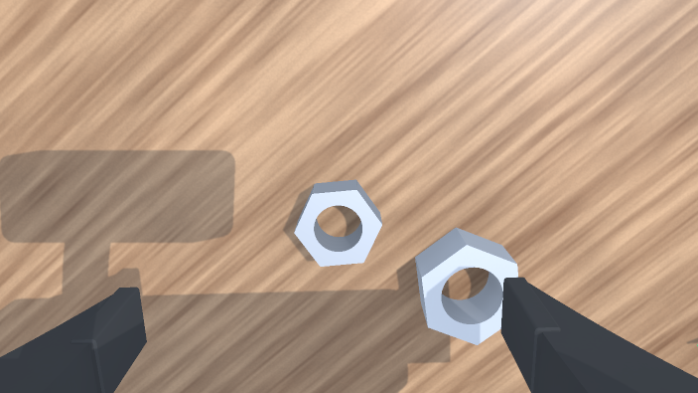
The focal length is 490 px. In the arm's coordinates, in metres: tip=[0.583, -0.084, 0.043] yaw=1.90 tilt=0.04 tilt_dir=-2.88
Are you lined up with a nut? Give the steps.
Nut: at (339, 246)
Spot straight below the gripper: (328, 257)
Gap right in the image ≈ 0.005 m
Gap up in the image ≈ 0.008 m
Image right, in the arm's axes = (cos(yaw), sin(yaw)) = (cos(1.90), sin(1.90)) = (-0.323, 0.946)
Image up, in the arm's axes = (-sin(yaw), cos(yaw)) = (-0.946, -0.323)
Move = gap right × image right + gap up × image up = 0.005 × (-0.323, 0.946) + 0.008 × (-0.946, -0.323) = (-0.009, 0.002) m
Goal = tip + move = (0.583, -0.084) + (-0.009, 0.002) = (0.574, -0.082) m
Distance to move = √((-0.009)² + 0.002²) = 0.009 m
Lined up (within 0.02 m)? 0.009 < 0.02, so yes
